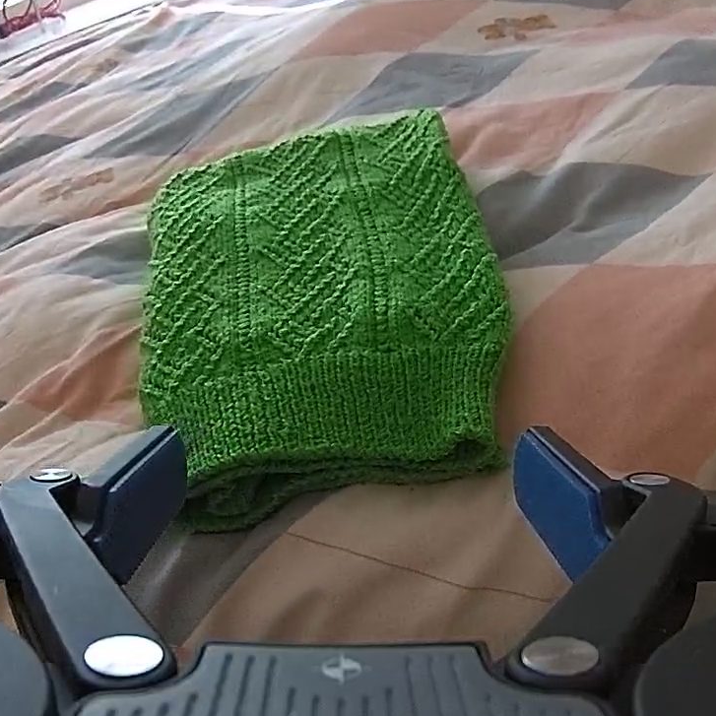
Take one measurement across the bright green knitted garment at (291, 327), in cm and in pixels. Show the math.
Physical size ≈ 18.2 cm
Opposite edges: (143, 362), (501, 278)
Size in pixels = √((501 - 143)² + (362 - 278)²) = 368 px
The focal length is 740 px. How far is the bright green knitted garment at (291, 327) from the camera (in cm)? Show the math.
Distance = focal length × physical size / size in pixels = 740 × 18.2 / 368 = 36.6 cm
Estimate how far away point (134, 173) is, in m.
0.708
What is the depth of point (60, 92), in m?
1.110
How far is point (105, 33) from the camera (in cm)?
135.4
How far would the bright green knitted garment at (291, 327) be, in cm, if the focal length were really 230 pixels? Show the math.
Distance = focal length × physical size / size in pixels = 230 × 18.2 / 368 = 11.4 cm
